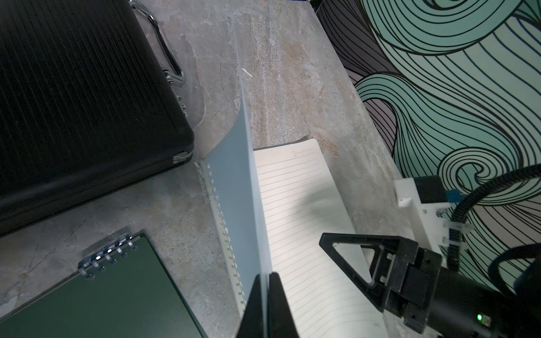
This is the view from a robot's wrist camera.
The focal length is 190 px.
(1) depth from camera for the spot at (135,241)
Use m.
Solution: 0.19 m.
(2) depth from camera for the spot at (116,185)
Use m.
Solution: 0.18 m.
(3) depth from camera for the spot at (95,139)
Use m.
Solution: 0.15 m.
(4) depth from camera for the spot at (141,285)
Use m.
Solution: 0.19 m.
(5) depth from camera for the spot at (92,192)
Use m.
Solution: 0.17 m.
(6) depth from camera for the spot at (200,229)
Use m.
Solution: 0.22 m.
